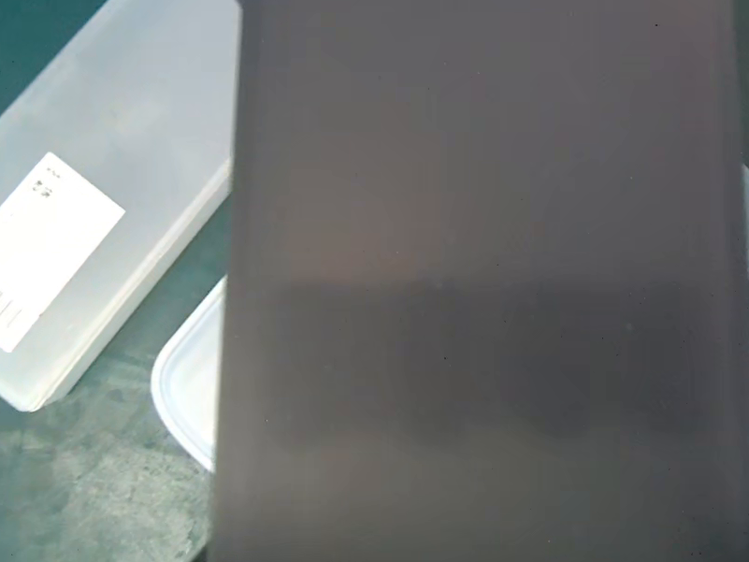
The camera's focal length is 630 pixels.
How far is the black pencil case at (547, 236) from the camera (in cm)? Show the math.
True size: about 6.9 cm
Edge pixels: (234, 236), (742, 236)
Size in the image = 742 - 234 = 508 px
Distance from the camera = focal length * true size / size in the image = 630 * 6.9 / 508 = 8.6 cm
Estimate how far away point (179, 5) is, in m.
0.24
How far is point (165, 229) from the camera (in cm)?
23.2
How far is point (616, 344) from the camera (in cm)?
8.3
